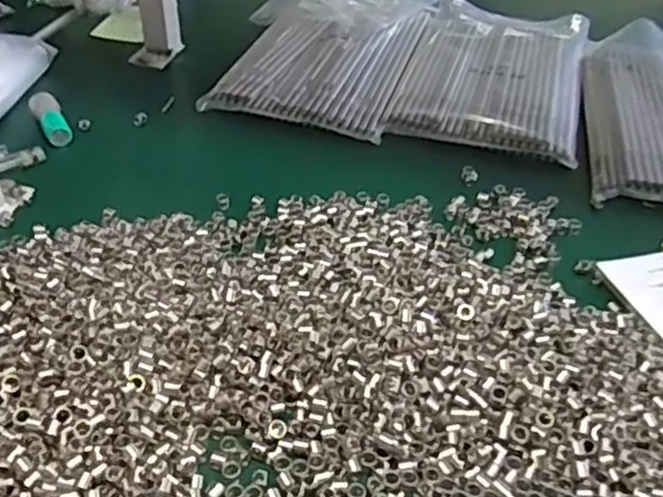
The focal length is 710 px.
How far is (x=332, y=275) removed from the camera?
20.39 inches

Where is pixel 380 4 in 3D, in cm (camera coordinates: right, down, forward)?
(6.0, -29.7, 86.6)

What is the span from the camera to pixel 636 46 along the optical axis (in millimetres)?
821

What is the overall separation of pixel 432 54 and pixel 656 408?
498 mm

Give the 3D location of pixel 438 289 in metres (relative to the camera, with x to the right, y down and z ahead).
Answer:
(0.074, 0.028, 0.486)

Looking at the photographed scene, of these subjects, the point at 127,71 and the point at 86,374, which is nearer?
the point at 86,374

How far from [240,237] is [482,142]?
262mm

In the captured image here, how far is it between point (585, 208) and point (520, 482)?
300mm

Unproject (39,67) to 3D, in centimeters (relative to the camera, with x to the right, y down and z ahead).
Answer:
(-30.4, -18.9, 74.9)

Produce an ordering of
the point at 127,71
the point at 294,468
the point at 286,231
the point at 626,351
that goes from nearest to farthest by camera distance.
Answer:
the point at 294,468 → the point at 626,351 → the point at 286,231 → the point at 127,71

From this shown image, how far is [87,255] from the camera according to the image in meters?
0.510

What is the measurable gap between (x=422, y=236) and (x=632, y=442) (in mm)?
224

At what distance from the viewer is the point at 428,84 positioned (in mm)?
742

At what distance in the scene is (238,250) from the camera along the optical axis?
538 millimetres

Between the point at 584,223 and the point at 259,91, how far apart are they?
1.121 ft

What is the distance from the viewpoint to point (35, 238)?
53.6 centimetres

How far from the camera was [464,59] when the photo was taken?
78.6 centimetres

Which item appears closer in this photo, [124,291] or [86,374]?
[86,374]

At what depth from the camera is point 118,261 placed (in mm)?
508

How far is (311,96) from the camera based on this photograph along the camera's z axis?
2.336ft

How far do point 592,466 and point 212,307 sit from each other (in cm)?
25.3

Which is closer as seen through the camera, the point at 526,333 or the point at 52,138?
the point at 526,333

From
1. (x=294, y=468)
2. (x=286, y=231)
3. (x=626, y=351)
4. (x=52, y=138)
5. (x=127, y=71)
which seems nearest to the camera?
(x=294, y=468)
